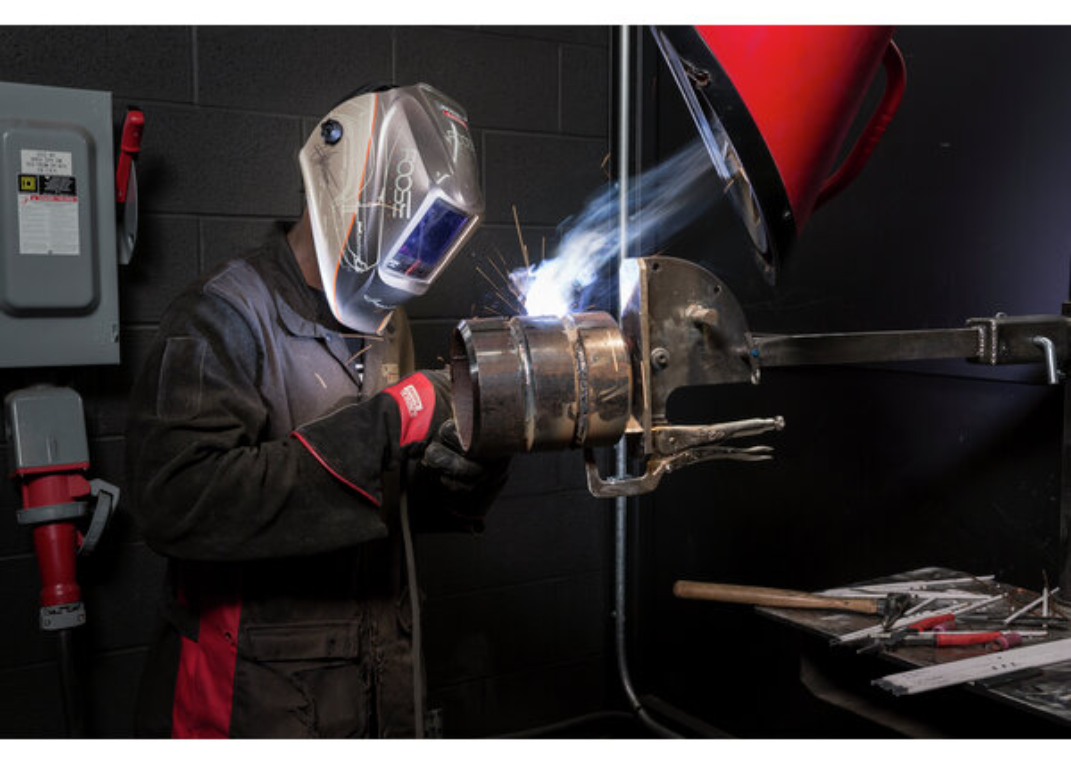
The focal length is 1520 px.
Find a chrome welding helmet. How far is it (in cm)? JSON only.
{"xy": [388, 199], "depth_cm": 205.3}
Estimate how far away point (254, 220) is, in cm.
257.3
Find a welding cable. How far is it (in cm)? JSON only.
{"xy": [415, 616], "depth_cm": 206.0}
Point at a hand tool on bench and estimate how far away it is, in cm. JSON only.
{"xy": [791, 599], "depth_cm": 192.4}
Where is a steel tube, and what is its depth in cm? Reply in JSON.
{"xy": [868, 347], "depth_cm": 170.2}
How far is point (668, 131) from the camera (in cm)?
286.2
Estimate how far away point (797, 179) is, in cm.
160.9
